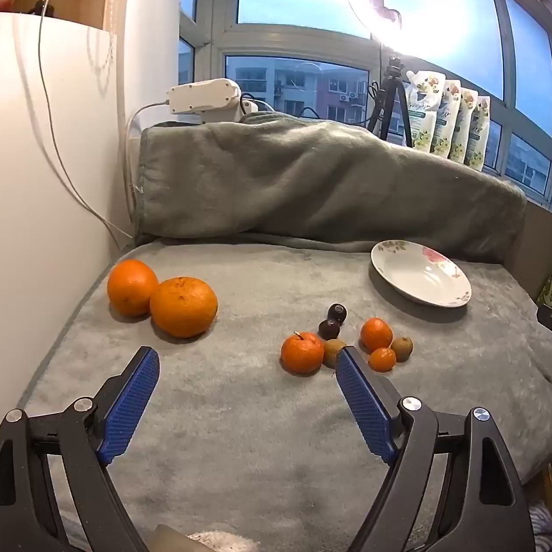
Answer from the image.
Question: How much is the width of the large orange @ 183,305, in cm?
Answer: 6.7cm.

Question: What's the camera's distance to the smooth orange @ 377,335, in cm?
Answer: 25.2cm.

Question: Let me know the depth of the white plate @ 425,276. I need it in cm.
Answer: 37.8cm.

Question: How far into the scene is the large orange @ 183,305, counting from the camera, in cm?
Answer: 25.9cm.

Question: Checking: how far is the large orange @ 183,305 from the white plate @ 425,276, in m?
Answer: 0.383m.

